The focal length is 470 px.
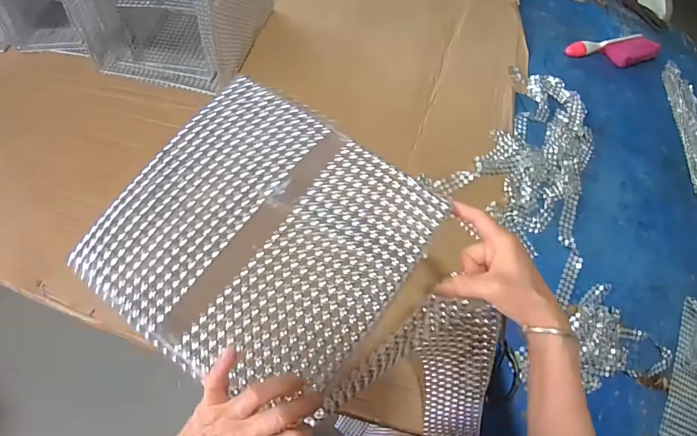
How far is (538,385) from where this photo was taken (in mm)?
370

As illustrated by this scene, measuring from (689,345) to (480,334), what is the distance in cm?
53.3

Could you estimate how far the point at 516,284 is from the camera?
14.87 inches

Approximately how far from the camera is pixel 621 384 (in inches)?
24.45

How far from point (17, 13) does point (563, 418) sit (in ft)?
3.428

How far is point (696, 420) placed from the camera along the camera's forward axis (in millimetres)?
601

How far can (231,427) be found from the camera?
1.013 feet

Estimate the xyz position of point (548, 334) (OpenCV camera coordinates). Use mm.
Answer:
(175, 97, 371)

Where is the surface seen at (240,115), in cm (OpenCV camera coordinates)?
(-10.4, -10.2, 44.3)

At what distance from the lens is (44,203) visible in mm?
633

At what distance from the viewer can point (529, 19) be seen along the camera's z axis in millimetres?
948

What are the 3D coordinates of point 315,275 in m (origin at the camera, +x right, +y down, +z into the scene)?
(-0.027, 0.048, 0.390)

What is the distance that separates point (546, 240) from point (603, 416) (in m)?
0.296

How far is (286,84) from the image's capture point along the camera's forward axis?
2.549 ft

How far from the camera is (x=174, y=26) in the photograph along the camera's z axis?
79.8 cm
